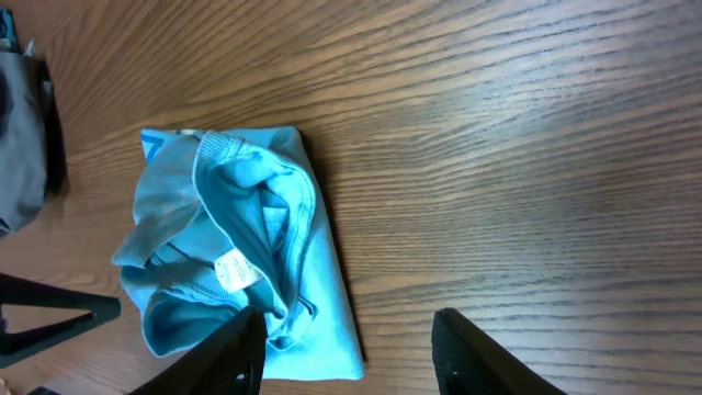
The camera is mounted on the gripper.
Query: is the spot at 315,304 more distant from the lens than the spot at 658,258
A: No B: Yes
Result: B
Query: Depth to the spot at 81,20, please.
A: 1.178 m B: 0.648 m C: 0.357 m D: 2.141 m
Result: C
Query: Is the spot at 618,218 nearer the camera than the spot at 331,116, or is it the reverse?
A: the spot at 331,116 B: the spot at 618,218
Result: B
Query: Estimate depth: the spot at 490,194.
A: 0.201 m B: 0.127 m
Result: A
